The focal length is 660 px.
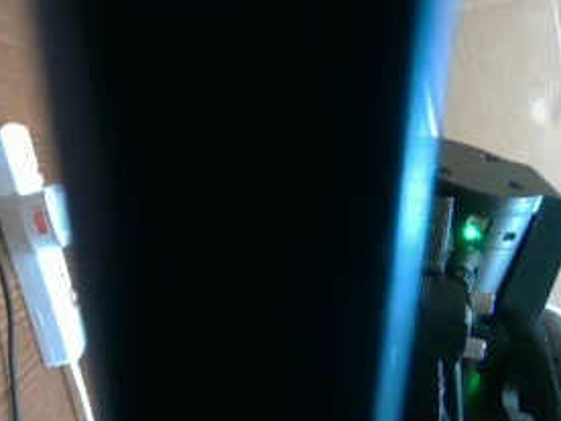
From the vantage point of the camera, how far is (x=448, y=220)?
0.728 ft

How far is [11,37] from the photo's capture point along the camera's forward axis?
62.9 cm

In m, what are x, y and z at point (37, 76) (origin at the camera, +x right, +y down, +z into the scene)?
(-0.253, -0.140, 0.679)

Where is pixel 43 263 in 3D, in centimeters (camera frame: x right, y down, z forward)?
(-19.5, 4.4, 53.5)

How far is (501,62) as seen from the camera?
0.913m

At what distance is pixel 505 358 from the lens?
25.9 cm

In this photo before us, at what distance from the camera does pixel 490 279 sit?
9.35 inches

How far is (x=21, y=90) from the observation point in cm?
62.8

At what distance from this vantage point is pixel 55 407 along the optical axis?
0.546 metres

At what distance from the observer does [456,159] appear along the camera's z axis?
9.84 inches

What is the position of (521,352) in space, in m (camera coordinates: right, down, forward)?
(0.093, 0.055, 0.257)

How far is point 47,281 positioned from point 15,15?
290mm

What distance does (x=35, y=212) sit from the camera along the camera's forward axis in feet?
1.710
